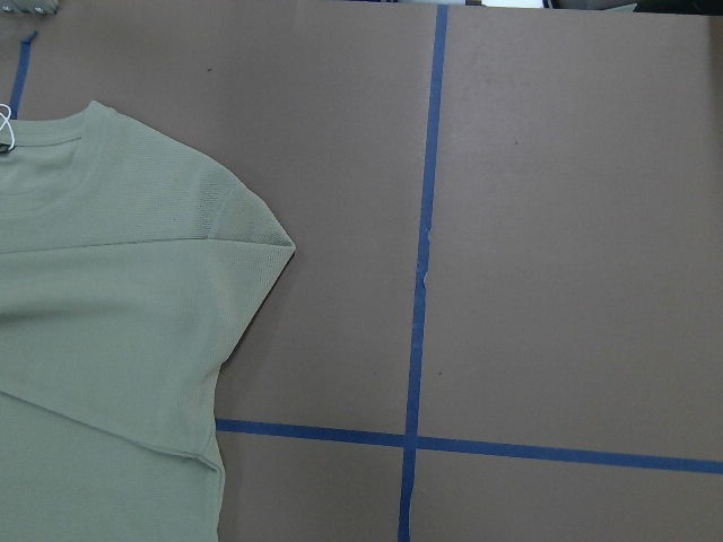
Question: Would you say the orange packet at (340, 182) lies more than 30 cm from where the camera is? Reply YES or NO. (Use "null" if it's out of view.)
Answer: null

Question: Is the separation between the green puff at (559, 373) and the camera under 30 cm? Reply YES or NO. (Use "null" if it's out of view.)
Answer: null

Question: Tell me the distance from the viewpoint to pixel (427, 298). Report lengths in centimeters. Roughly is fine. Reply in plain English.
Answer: In camera coordinates, pixel (427, 298) has a depth of 45 cm.

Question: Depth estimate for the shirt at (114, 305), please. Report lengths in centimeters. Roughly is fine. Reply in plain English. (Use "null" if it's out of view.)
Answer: In camera coordinates, the shirt at (114, 305) has a depth of 45 cm.

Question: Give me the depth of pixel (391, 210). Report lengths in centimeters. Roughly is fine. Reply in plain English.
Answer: The picture puts pixel (391, 210) at a depth of 46 cm.

